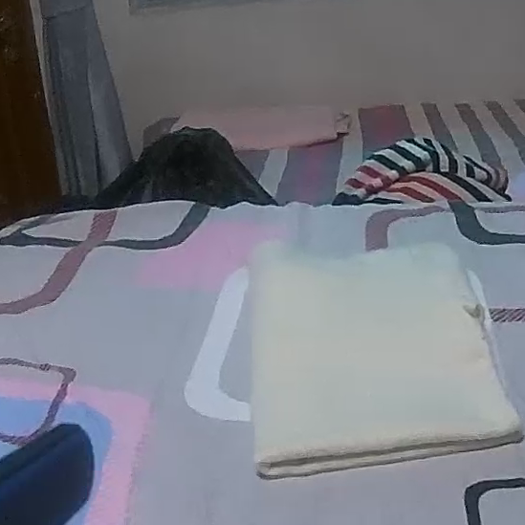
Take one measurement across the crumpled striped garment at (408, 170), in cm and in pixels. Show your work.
Actual span ≈ 29.5 cm
Edges: (354, 171), (504, 170)
Span in the image = √((504 - 354)² + (171 - 170)²) = 150 px
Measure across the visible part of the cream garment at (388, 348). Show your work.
Actual span ≈ 18.6 cm
Edges: (252, 368), (486, 334)
Span in the image = √((486 - 252)² + (368 - 334)²) = 236 px
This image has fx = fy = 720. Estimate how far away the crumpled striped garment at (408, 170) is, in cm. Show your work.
Distance = focal length · actual span / span in the image = 720 · 29.5 / 150 = 141.6 cm
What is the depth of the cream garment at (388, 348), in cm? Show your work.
Distance = focal length · actual span / span in the image = 720 · 18.6 / 236 = 56.7 cm
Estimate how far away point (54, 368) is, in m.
0.587
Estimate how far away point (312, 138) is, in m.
1.990
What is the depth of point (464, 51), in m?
2.223
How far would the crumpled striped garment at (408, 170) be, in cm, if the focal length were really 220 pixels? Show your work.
Distance = focal length · actual span / span in the image = 220 · 29.5 / 150 = 43.3 cm
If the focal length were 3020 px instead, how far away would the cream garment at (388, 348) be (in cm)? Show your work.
Distance = focal length · actual span / span in the image = 3020 · 18.6 / 236 = 238.0 cm
